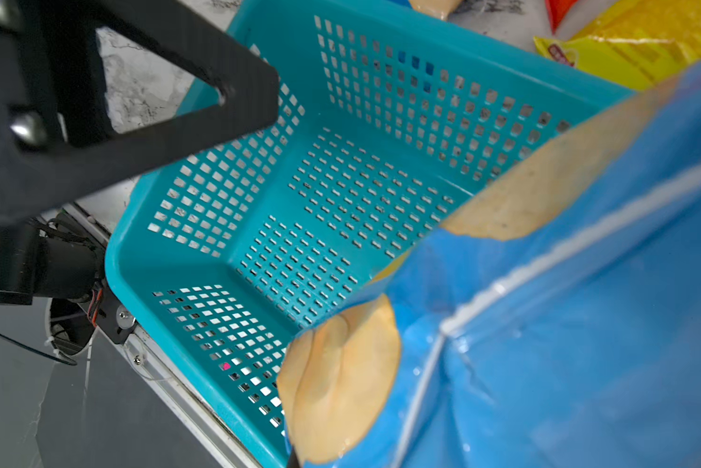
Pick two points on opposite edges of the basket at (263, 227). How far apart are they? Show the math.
Actual size ≈ 26.9 cm
Opposite edges: (163, 349), (455, 26)
Size in pixels = √((455 - 163)² + (349 - 26)²) = 435 px
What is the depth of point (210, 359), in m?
0.231
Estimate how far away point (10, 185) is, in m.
0.061
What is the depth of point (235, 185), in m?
0.296
